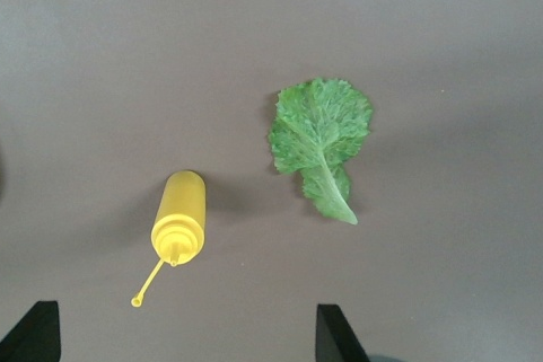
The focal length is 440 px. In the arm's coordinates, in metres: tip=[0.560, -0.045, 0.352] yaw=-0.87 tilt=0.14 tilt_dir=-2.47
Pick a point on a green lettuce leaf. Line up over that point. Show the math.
Green lettuce leaf: at (320, 130)
Going straight down, the gripper lands at: (209, 130)
Offset right in the image ≈ 0.122 m
Offset up in the image ≈ 0.004 m
Image right, in the arm's axes = (cos(yaw), sin(yaw)) = (cos(-0.87), sin(-0.87)) = (0.645, -0.764)
Image up, in the arm's axes = (-sin(yaw), cos(yaw)) = (0.764, 0.645)
Move = offset right × image right + offset up × image up = 0.122 × (0.645, -0.764) + 0.004 × (0.764, 0.645) = (0.082, -0.091) m
New position = tip + move = (0.560, -0.045) + (0.082, -0.091) = (0.642, -0.136) m
Distance to move = √(0.082² + (-0.091)²) = 0.122 m
Lined up before moving (within 0.02 m)? 0.122 ≥ 0.02, so no
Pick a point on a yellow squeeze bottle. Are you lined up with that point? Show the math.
Yellow squeeze bottle: at (178, 229)
Going straight down, the gripper lands at: (209, 130)
Offset right in the image ≈ -0.025 m
Offset up in the image ≈ -0.059 m
Image right, in the arm's axes = (cos(yaw), sin(yaw)) = (cos(-0.87), sin(-0.87)) = (0.645, -0.764)
Image up, in the arm's axes = (-sin(yaw), cos(yaw)) = (0.764, 0.645)
Move = offset right × image right + offset up × image up = -0.025 × (0.645, -0.764) + (-0.059) × (0.764, 0.645) = (-0.061, -0.019) m
New position = tip + move = (0.560, -0.045) + (-0.061, -0.019) = (0.499, -0.064) m
Distance to move = √((-0.061)² + (-0.019)²) = 0.064 m
Lined up (within 0.02 m)? 0.064 ≥ 0.02, so no
